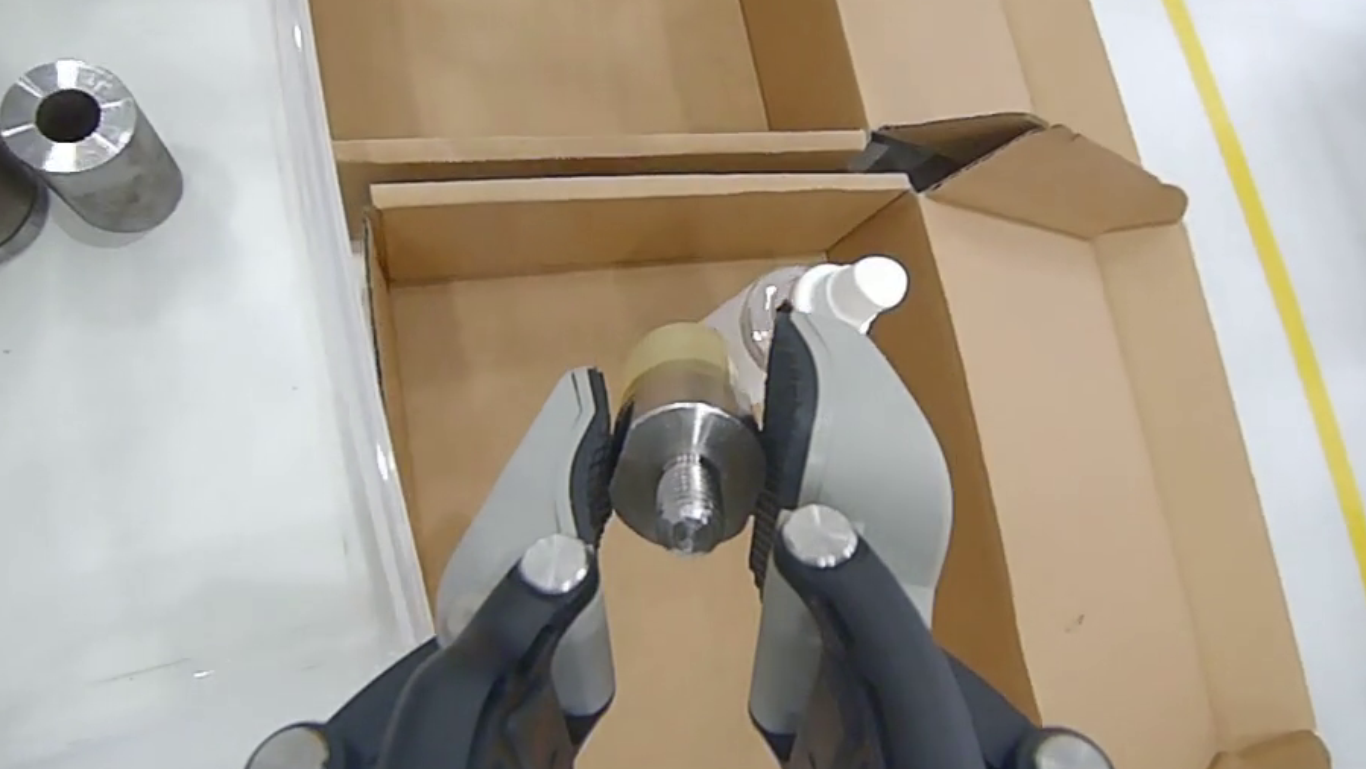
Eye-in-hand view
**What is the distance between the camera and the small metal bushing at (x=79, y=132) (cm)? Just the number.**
22.9

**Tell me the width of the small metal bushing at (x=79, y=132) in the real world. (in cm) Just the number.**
3.7

